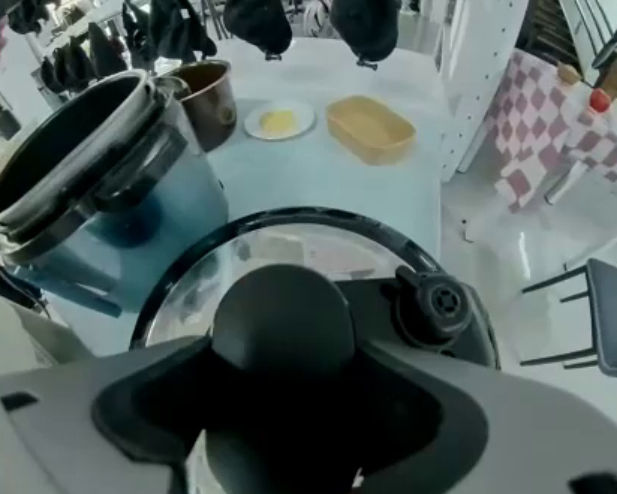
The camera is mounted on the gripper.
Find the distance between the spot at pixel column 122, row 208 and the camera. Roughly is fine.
13 centimeters.
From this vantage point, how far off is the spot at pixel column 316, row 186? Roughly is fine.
36 centimeters.
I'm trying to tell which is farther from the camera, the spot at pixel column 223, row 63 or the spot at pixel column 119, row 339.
The spot at pixel column 223, row 63.
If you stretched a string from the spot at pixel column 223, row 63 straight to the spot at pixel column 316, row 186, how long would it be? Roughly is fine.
33 centimeters.
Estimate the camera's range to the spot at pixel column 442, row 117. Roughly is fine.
53 centimeters.
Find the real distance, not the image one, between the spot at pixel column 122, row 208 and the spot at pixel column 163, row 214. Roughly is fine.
4 centimeters.
